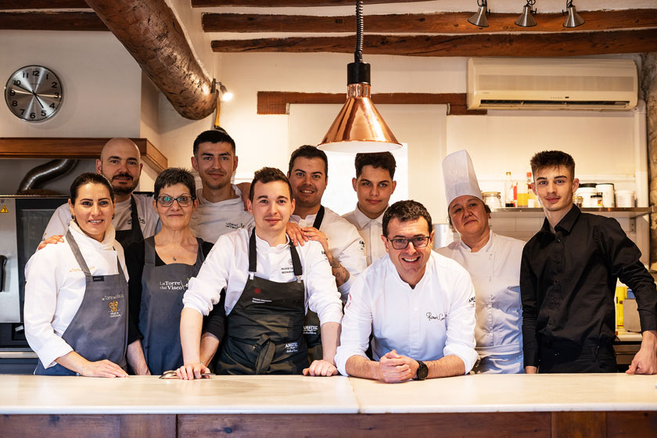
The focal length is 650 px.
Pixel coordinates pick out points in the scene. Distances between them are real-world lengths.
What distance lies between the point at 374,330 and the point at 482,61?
3.25 meters

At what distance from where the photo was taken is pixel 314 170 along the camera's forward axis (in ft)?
10.4

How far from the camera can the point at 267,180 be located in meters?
2.74

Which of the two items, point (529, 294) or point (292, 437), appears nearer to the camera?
point (292, 437)

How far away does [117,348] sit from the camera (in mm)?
2713

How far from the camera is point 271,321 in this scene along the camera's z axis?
267 cm

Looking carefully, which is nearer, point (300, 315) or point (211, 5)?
point (300, 315)

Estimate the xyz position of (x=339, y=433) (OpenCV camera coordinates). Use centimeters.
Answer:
(3, 61, 183)

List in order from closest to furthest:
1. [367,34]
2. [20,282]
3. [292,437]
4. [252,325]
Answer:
[292,437]
[252,325]
[20,282]
[367,34]

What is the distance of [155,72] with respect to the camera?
3.78 meters

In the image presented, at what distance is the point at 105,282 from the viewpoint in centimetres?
271

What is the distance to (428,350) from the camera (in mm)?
2592

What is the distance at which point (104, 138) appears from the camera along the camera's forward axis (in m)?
4.48

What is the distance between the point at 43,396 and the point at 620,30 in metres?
4.87

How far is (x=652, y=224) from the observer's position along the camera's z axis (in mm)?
5188

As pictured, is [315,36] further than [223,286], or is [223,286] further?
[315,36]

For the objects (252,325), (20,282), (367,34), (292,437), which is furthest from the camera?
(367,34)

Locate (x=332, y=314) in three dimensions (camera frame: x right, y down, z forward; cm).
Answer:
(1, 39, 266)

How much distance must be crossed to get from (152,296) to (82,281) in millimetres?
298

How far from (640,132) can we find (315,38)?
9.11 ft

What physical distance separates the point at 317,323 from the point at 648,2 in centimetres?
363

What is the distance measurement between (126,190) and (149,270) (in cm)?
76

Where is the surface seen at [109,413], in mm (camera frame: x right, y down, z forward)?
(-605, 538, 1789)
